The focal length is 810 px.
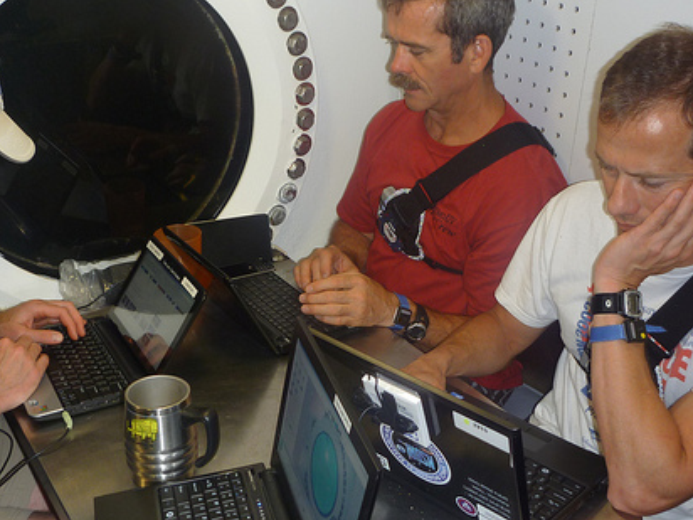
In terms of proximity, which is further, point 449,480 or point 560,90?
point 560,90

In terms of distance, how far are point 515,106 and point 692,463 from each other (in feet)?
3.99

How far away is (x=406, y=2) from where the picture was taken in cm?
212

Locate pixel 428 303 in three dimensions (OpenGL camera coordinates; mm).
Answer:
(228, -124, -2298)

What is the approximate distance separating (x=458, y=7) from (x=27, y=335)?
1314mm

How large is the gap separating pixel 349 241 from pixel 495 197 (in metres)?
0.59

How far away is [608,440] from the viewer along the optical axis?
1.45 m

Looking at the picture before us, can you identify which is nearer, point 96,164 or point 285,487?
point 285,487

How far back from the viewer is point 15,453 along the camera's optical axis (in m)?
1.80

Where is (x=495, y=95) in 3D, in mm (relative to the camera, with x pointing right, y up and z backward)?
(396, 441, -2197)

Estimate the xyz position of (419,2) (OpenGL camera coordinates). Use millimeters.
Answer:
(186, 661, -2099)

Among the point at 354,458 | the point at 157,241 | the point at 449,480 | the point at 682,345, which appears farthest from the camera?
the point at 157,241

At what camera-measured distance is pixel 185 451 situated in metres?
1.41

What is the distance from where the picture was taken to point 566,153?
2191 millimetres

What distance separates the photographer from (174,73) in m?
2.28

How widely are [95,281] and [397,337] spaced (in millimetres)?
876

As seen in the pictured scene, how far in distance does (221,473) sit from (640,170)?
0.92 metres

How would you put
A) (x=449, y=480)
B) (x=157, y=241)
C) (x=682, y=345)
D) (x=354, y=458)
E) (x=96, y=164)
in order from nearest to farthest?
(x=354, y=458) → (x=449, y=480) → (x=682, y=345) → (x=157, y=241) → (x=96, y=164)

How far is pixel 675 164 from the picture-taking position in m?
1.46

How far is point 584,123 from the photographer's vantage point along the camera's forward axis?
212cm

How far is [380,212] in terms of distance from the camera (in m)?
2.35

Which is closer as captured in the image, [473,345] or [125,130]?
[473,345]

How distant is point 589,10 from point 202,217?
1.22m
